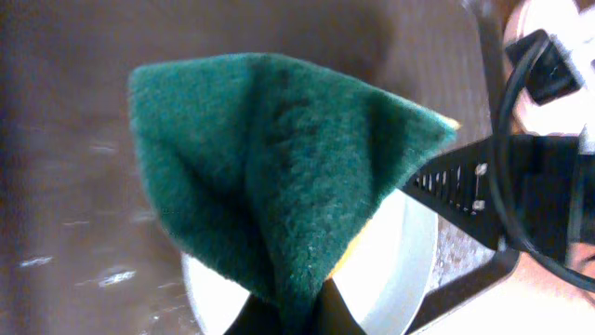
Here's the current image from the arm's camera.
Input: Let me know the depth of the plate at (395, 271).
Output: 0.240 metres
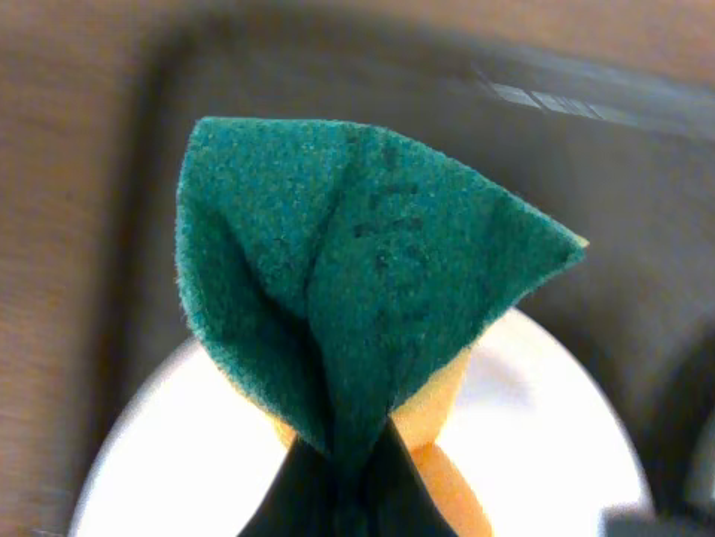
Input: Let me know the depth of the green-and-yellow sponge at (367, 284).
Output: 0.088 metres
